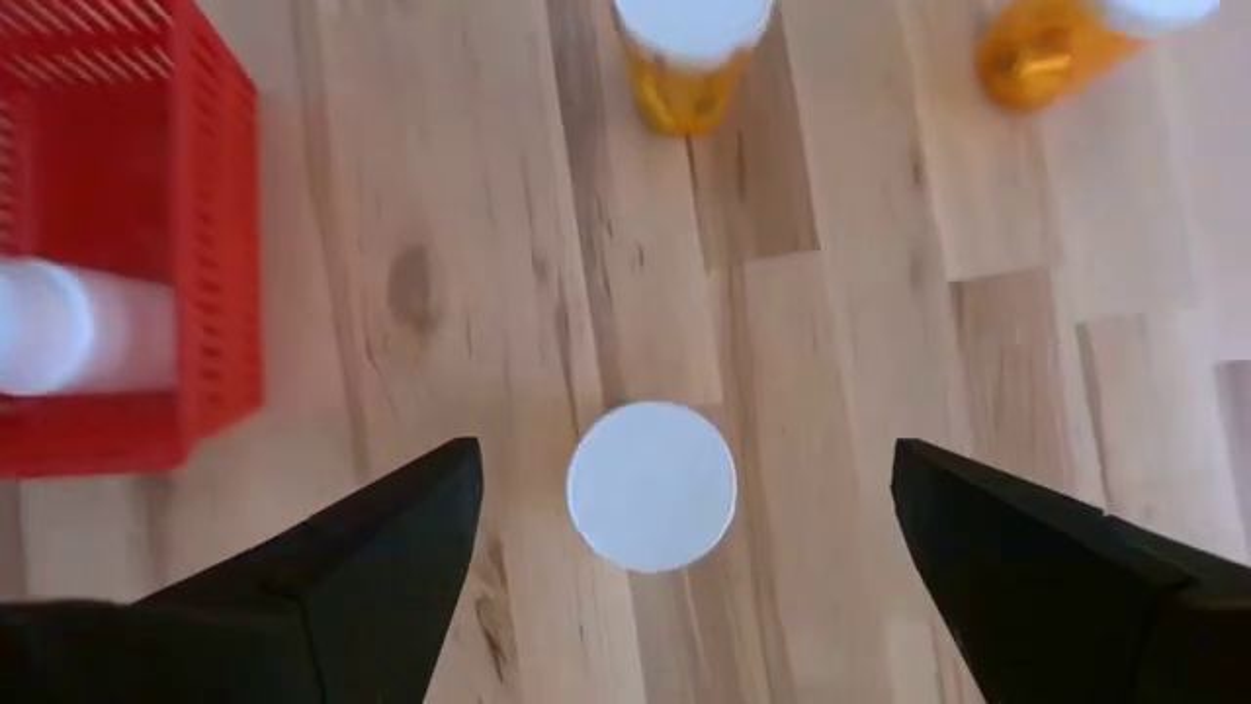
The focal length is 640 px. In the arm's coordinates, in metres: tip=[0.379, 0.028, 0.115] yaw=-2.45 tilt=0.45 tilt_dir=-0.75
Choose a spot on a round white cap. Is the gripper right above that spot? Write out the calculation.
Round white cap: pixel (653, 482)
Where the gripper would land: (691, 443)
Offset right in the image ≈ -0.010 m
Offset up in the image ≈ -0.010 m
Image right, in the arm's axes = (cos(yaw), sin(yaw)) = (cos(-2.45), sin(-2.45)) = (-0.770, -0.638)
Image up, in the arm's axes = (-sin(yaw), cos(yaw)) = (0.638, -0.770)
Move = offset right × image right + offset up × image up = -0.010 × (-0.770, -0.638) + (-0.010) × (0.638, -0.770) = (0.001, 0.014) m
Goal = tip + move = (0.379, 0.028) + (0.001, 0.014) = (0.380, 0.042) m
Distance to move = √(0.001² + 0.014²) = 0.014 m
Lined up (within 0.02 m)? 0.014 < 0.02, so yes
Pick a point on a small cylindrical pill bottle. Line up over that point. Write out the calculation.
Small cylindrical pill bottle: pixel (1058, 40)
Where the gripper would land: (691, 443)
Offset right in the image ≈ 0.117 m
Offset up in the image ≈ 0.125 m
Image right, in the arm's axes = (cos(yaw), sin(yaw)) = (cos(-2.45), sin(-2.45)) = (-0.770, -0.638)
Image up, in the arm's axes = (-sin(yaw), cos(yaw)) = (0.638, -0.770)
Move = offset right × image right + offset up × image up = 0.117 × (-0.770, -0.638) + 0.125 × (0.638, -0.770) = (-0.010, -0.171) m
Goal = tip + move = (0.379, 0.028) + (-0.010, -0.171) = (0.369, -0.143) m
Distance to move = √((-0.010)² + (-0.171)²) = 0.171 m
Lined up to begin with (within 0.02 m)? 0.171 ≥ 0.02, so no
